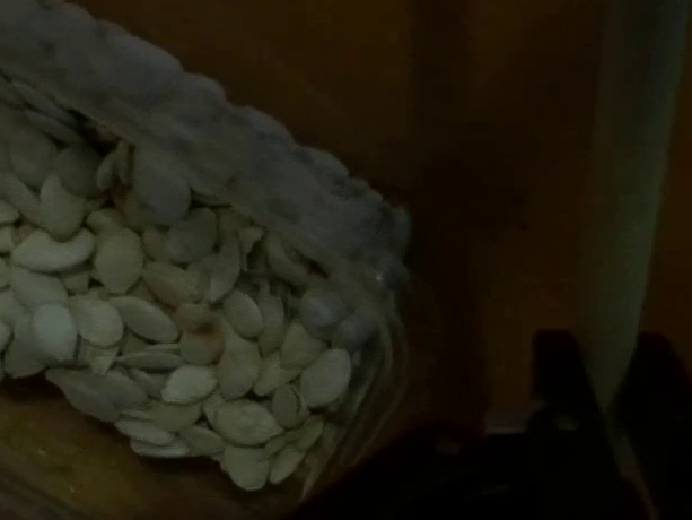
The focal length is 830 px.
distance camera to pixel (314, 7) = 225 mm
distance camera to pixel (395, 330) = 222 mm
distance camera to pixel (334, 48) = 228 mm
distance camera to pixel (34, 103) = 228 mm
